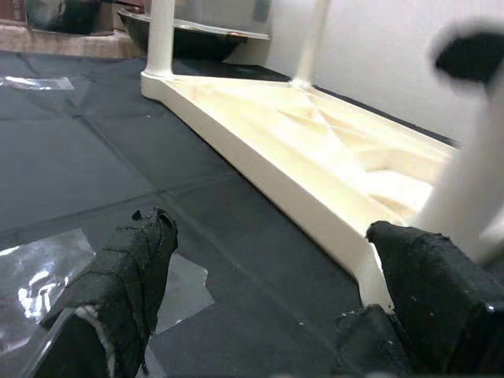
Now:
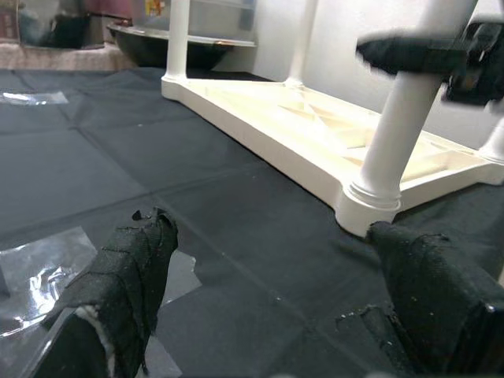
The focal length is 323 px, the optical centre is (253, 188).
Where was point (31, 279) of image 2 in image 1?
[21, 289]
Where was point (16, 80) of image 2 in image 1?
[20, 64]
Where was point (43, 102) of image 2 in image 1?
[48, 88]
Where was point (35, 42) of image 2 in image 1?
[42, 26]
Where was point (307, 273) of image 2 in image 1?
[331, 291]
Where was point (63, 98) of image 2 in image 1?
[69, 84]
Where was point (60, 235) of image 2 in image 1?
[56, 238]
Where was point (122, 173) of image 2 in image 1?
[128, 168]
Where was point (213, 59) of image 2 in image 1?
[226, 50]
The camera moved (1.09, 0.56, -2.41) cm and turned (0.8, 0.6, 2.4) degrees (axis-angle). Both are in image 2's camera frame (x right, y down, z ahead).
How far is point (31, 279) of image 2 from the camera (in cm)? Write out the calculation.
Match in image 1: (21, 289)
Lens distortion: small
Corrected for the turn = (21, 289) rotated by (-0.8, -0.6, -2.4) degrees = (19, 305)
Shift in y = 305 − 279 = 26 px
Pixels from centre = 305 − 188 = 117 px
Depth = (focal length × move down − pixels from centre × move ahead) ÷ shift = (323 × 0.56 − 117 × (-2.41)) ÷ 26 = (180.88 − (-281.97)) ÷ 26 = 462.85 ÷ 26 = 17.8 cm
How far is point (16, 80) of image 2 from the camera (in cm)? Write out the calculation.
Match in image 1: (20, 64)
Lens distortion: small
Corrected for the turn = (20, 64) rotated by (-0.8, -0.6, -2.4) degrees = (11, 78)
Shift in x = 11 − 16 = -5 px, too small to triangulate
Depth by eye ≈ 46.2 cm
